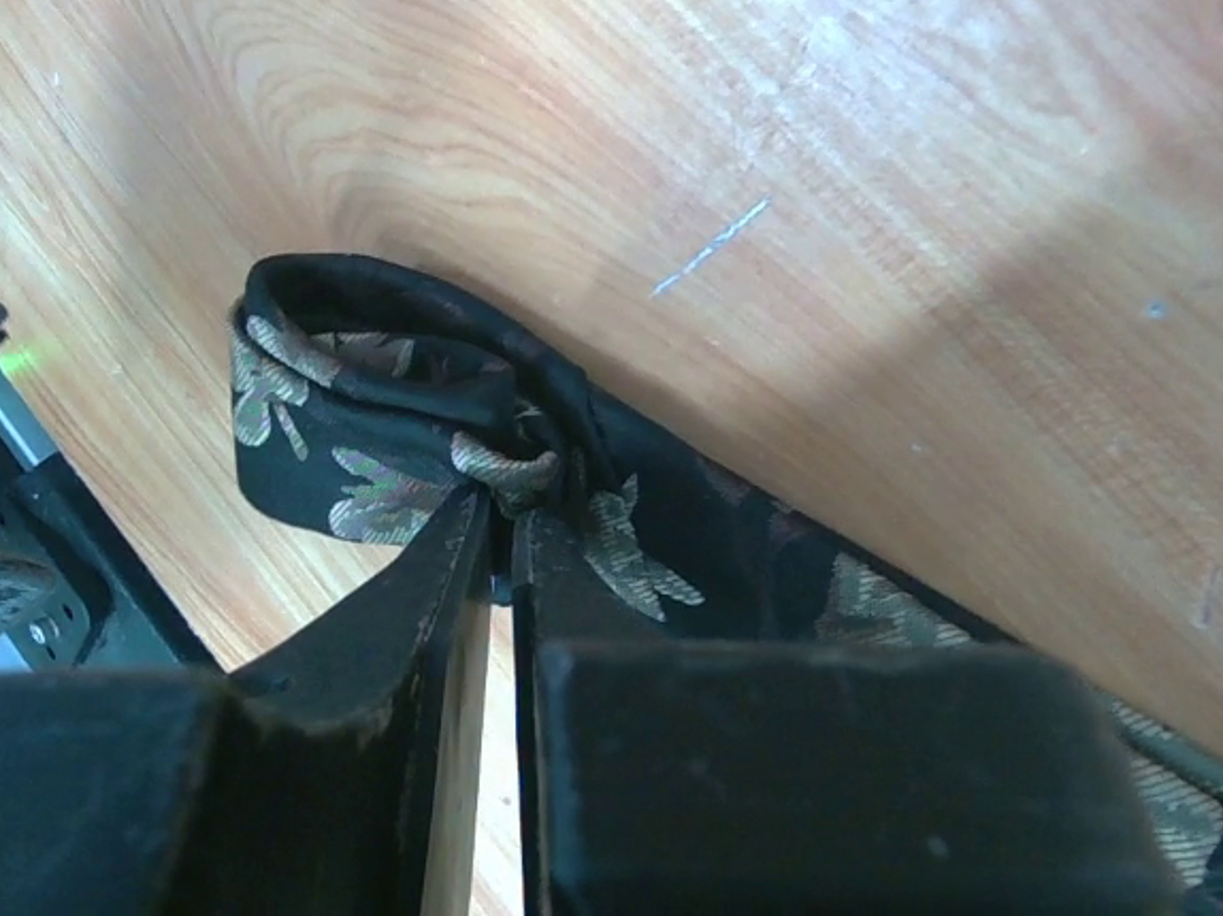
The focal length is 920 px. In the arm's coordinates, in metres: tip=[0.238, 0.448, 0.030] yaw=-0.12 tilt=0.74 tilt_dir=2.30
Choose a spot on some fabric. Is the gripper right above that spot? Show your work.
Fabric: pixel (408, 399)
Going straight down, the gripper lands at: (554, 474)
Error right in the picture ≈ -0.009 m
Error up in the picture ≈ 0.021 m
Picture right, in the arm's axes = (cos(yaw), sin(yaw)) = (cos(-0.12), sin(-0.12)) = (0.993, -0.120)
Picture up, in the arm's axes = (-sin(yaw), cos(yaw)) = (0.120, 0.993)
Move = error right * picture right + error up * picture up = -0.009 * (0.993, -0.120) + 0.021 * (0.120, 0.993) = (-0.006, 0.022) m
Goal = tip + move = (0.238, 0.448) + (-0.006, 0.022) = (0.232, 0.470) m
Length of the move = sqrt((-0.006)^2 + 0.022^2) = 0.023 m
Lined up (within 0.02 m)? 0.023 >= 0.02, so no
